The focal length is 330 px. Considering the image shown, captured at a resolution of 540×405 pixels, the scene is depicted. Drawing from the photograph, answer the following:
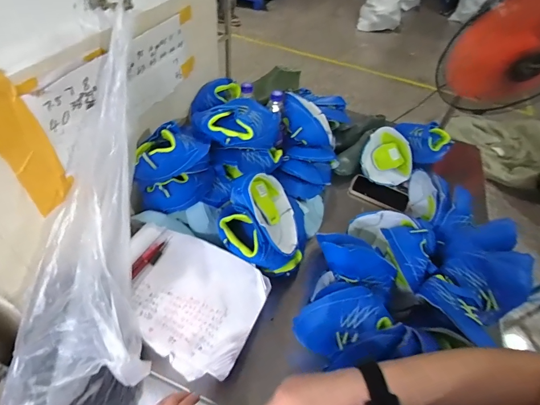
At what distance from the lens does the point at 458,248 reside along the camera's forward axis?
2.224 ft

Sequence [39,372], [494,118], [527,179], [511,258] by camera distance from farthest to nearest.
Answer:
1. [494,118]
2. [527,179]
3. [511,258]
4. [39,372]

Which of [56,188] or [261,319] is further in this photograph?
[261,319]

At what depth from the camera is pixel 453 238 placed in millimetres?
704

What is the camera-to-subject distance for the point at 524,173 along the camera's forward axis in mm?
1984

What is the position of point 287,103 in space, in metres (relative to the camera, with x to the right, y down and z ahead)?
(0.047, -0.253, 0.826)

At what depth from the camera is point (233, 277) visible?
0.62 meters

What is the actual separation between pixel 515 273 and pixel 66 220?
78.7 cm

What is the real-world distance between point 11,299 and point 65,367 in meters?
0.18

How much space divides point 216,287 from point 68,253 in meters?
0.24

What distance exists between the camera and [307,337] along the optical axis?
590mm

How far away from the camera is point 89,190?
0.47 m

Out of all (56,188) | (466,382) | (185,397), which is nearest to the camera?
(466,382)

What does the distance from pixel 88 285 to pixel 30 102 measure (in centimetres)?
24.1

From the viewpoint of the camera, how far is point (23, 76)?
1.294ft

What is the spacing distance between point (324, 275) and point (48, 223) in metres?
0.52

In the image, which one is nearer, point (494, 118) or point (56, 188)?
point (56, 188)

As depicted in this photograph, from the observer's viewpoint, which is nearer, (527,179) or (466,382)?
(466,382)

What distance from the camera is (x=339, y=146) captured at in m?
0.97

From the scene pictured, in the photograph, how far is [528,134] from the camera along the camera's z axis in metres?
2.15

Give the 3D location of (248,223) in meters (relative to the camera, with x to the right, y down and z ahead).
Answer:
(-0.044, 0.043, 0.689)

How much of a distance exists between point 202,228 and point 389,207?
0.50 m

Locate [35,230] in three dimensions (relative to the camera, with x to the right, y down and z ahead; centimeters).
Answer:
(-34.8, 4.1, 49.9)
